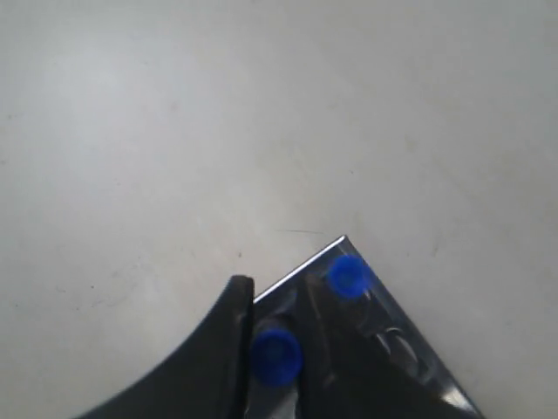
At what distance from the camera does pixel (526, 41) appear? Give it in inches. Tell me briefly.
The distance between the lens and pixel (526, 41) is 10.8 inches.
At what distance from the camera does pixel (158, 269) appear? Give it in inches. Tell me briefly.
The distance between the lens and pixel (158, 269) is 9.5 inches.
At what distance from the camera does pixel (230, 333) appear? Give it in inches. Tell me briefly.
The distance between the lens and pixel (230, 333) is 3.4 inches.
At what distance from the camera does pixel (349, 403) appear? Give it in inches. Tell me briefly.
The distance between the lens and pixel (349, 403) is 2.5 inches.
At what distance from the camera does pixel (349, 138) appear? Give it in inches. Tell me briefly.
The distance between the lens and pixel (349, 138) is 10.3 inches.
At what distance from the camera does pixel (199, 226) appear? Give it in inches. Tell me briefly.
The distance between the lens and pixel (199, 226) is 9.8 inches.
